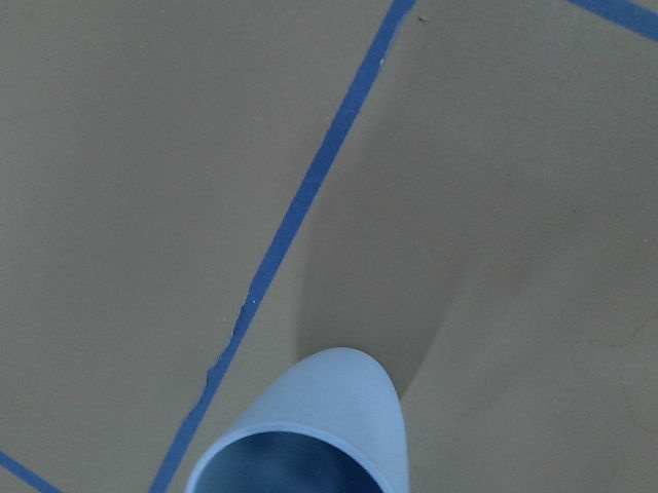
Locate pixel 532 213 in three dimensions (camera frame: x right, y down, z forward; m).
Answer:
(0.090, -0.014, 0.211)

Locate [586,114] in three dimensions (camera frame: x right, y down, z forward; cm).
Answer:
(10.8, -5.5, 19.9)

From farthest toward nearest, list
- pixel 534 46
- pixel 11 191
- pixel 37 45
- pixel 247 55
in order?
pixel 11 191 > pixel 37 45 > pixel 247 55 > pixel 534 46

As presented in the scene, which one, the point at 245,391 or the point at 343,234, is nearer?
the point at 343,234

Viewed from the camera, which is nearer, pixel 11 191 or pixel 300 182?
pixel 300 182

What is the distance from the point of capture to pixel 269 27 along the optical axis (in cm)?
21.9

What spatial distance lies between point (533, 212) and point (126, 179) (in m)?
0.20

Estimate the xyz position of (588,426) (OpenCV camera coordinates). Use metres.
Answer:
(0.124, 0.087, 0.226)

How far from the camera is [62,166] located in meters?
0.26

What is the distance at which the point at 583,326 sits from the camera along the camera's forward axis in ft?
0.71

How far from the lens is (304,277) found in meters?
0.24

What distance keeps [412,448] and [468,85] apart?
0.18 meters

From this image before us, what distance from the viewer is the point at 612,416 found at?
222 millimetres

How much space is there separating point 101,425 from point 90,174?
151 millimetres

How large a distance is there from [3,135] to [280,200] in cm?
16.2

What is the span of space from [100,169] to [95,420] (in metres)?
0.15

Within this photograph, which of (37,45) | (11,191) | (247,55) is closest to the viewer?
(247,55)

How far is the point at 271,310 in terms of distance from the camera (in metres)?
0.25

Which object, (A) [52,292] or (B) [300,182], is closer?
(B) [300,182]

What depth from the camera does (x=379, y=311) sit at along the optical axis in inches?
9.25

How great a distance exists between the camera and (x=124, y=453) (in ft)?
0.94

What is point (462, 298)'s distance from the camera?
225 mm

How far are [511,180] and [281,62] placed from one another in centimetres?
11.8
